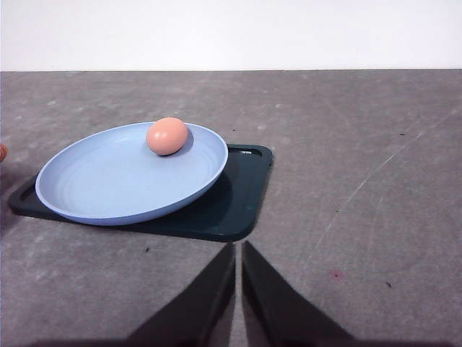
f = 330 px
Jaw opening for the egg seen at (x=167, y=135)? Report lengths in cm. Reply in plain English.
The egg seen at (x=167, y=135): about 5 centimeters.
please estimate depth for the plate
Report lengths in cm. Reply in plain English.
About 37 centimeters from the camera.
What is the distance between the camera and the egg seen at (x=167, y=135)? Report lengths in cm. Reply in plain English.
The depth is 39 centimeters.
